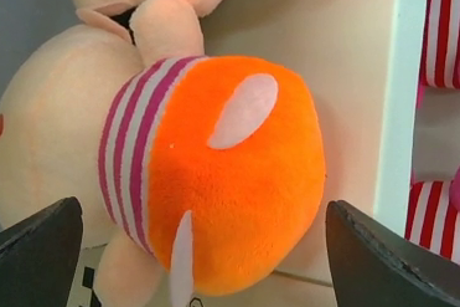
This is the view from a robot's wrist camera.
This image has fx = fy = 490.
The forward offset of the orange toy at <212, 172> from the gripper's fingertips along the gripper's axis is 0.7cm.
Seen from the wrist camera, the orange toy at <212, 172> is offset from the fingertips by 0.2cm to the right.
